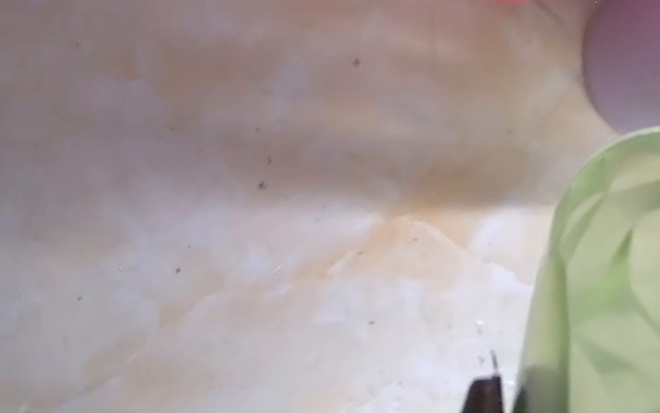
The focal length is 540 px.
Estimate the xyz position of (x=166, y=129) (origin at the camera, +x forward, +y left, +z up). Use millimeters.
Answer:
(175, 44, 22)

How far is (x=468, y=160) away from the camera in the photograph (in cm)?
18.2

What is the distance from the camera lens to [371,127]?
178 millimetres

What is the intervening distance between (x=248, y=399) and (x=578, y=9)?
16.1cm

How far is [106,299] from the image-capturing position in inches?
7.08

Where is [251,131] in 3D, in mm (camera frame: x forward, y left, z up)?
(177, 22, 22)

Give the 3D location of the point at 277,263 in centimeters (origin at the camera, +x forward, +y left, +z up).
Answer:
(18.1, 1.3, -1.5)

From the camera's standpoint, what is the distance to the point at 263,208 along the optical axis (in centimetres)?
17.9

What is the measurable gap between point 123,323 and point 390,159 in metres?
0.083

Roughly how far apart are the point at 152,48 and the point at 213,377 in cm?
9.0

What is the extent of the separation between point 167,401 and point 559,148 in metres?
0.139

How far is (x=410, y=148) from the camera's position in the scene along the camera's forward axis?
18.0 cm

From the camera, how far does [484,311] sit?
0.188m

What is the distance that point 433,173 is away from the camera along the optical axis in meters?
0.181

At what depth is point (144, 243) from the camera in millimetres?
179

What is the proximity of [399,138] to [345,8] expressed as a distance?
1.69 inches

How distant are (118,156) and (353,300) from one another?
0.252ft

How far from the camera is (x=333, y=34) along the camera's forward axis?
0.174m
